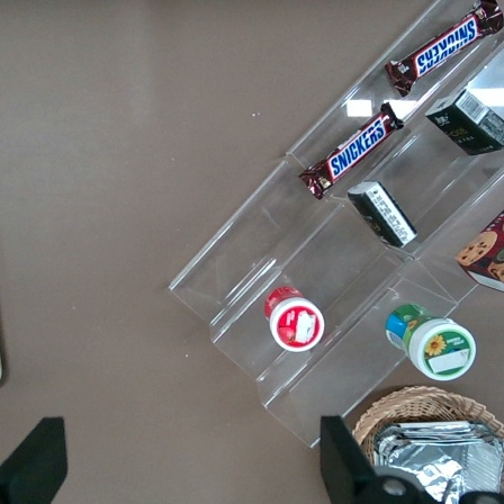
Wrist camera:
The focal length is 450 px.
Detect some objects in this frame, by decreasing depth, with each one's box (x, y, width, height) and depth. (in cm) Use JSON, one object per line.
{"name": "chocolate bar", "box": [299, 102, 105, 97], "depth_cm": 49.9}
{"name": "chocolate bar", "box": [348, 181, 68, 67], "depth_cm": 43.7}
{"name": "white red round container", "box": [264, 287, 61, 65], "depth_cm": 40.1}
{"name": "white green round container", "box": [386, 304, 90, 77], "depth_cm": 38.4}

